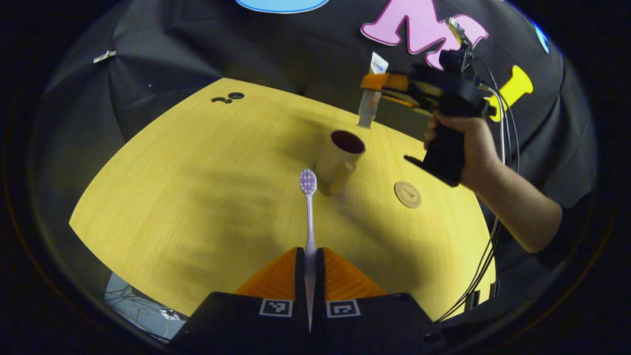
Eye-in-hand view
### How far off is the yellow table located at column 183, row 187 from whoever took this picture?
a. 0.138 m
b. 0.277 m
b

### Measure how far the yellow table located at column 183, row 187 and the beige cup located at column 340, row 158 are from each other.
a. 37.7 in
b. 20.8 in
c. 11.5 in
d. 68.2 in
c

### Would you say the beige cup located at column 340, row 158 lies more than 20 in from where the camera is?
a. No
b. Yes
a

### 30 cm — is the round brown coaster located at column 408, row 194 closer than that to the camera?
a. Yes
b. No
b

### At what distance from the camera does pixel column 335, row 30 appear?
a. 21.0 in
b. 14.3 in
b

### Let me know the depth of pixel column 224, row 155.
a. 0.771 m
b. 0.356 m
b

